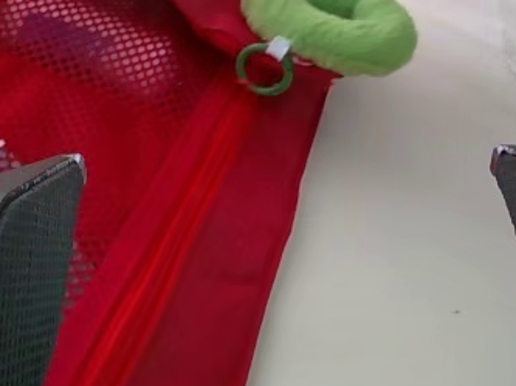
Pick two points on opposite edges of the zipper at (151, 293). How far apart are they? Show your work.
Actual size ~ 1.4 cm
Edge pixels: (128, 281), (168, 302)
Size in the image = sqrt((168 - 128)**2 + (302 - 281)**2) = 45 px
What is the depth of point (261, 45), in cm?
24.6
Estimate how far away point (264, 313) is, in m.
0.200
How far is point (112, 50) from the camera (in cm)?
24.6
